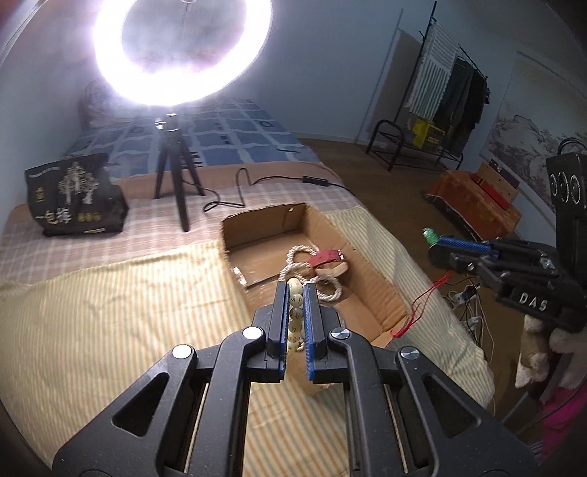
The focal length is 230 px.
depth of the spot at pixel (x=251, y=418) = 18.3 cm.
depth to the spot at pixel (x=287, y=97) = 152.3 cm.
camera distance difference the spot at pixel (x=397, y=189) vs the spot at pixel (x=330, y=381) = 145.1 cm.
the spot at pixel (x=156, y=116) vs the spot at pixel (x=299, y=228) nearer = The spot at pixel (x=156, y=116).
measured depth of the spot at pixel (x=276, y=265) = 34.7 cm.
